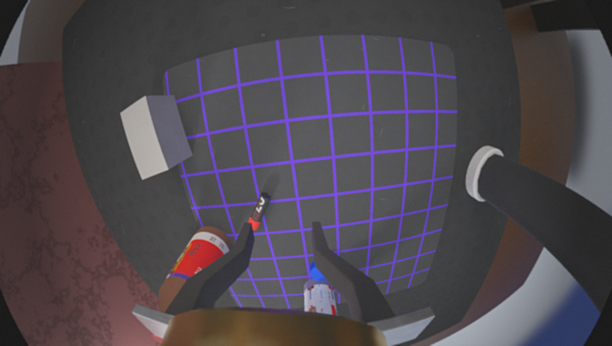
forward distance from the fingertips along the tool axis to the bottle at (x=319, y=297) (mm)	64
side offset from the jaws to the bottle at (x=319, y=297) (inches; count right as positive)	1.5
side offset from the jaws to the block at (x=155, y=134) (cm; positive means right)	-13.0
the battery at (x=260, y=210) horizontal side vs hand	left
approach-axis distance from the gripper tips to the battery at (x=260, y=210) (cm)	9.7
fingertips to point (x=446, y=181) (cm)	25.2
